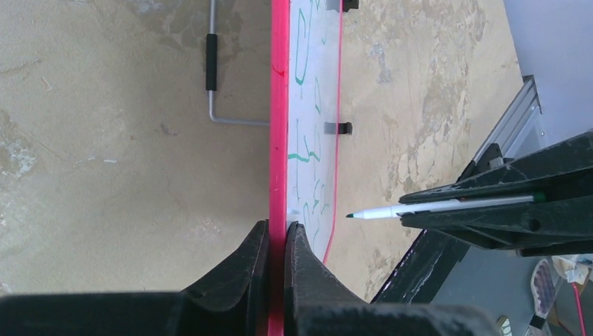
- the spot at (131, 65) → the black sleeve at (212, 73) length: 7.0 centimetres
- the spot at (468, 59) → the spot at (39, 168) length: 61.9 centimetres
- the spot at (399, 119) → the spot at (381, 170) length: 8.0 centimetres
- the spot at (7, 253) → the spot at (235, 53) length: 25.6 centimetres
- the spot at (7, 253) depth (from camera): 24.7 centimetres
